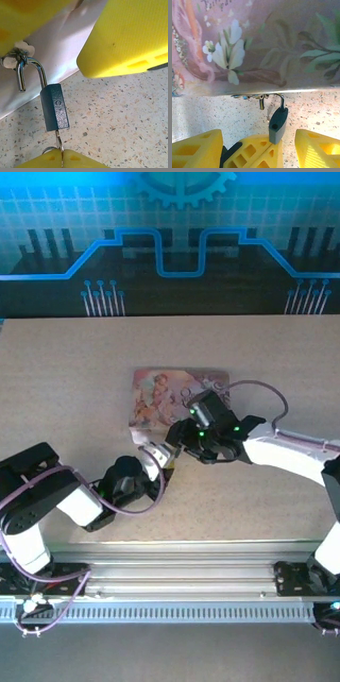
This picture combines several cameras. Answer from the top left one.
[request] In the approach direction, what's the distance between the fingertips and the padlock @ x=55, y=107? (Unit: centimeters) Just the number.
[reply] 0.7
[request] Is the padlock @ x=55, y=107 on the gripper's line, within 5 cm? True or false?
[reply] True.
